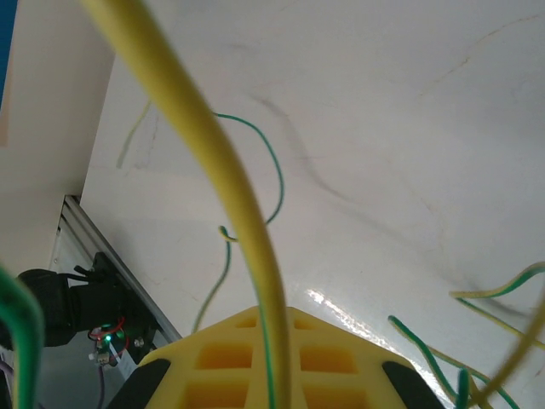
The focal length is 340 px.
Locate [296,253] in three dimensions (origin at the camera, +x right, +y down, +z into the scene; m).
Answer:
(0.023, 0.043, 0.292)

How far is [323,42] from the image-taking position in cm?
28.8

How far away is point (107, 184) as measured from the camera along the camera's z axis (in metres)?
0.553

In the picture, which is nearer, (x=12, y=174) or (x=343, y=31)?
(x=343, y=31)

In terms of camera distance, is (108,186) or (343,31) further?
(108,186)

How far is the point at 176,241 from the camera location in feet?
1.355

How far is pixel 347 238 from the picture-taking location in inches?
10.31

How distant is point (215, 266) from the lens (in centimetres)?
36.2

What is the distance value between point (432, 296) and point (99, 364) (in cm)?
48.2

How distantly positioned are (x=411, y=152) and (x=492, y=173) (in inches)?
2.03

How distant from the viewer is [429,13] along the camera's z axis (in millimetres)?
231

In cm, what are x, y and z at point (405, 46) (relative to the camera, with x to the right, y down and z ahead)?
(9.8, -11.5, 24.1)

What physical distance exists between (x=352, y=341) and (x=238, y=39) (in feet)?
1.186

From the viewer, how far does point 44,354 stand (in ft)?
2.275

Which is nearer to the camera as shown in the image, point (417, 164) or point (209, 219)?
point (417, 164)

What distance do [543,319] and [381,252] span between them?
0.097m

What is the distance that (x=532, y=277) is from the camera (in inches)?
7.30
